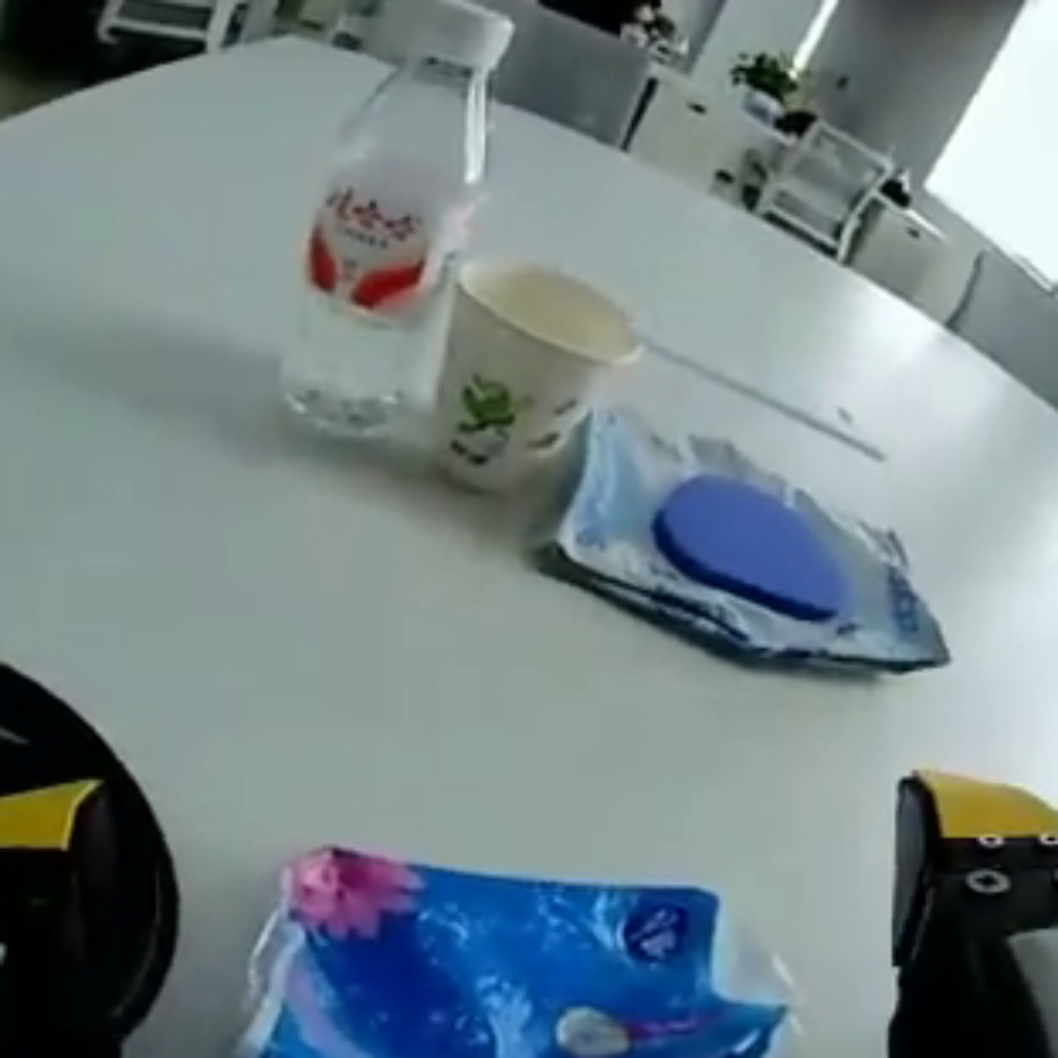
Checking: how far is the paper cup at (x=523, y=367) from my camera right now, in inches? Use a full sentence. The camera is separated from the paper cup at (x=523, y=367) by 10 in.
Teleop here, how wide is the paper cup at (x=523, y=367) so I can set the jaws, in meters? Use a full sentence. To fit around the paper cup at (x=523, y=367), the fingers should spread 0.06 m.
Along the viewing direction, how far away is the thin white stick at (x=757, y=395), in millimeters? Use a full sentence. From where the picture was taken, the thin white stick at (x=757, y=395) is about 486 mm away.
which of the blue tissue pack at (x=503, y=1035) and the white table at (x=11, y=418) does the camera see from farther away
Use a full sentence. Comparing the white table at (x=11, y=418) and the blue tissue pack at (x=503, y=1035), the more distant object is the white table.
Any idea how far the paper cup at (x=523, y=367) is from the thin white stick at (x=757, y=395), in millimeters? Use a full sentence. Measured point to point, the paper cup at (x=523, y=367) and the thin white stick at (x=757, y=395) are 290 mm apart.
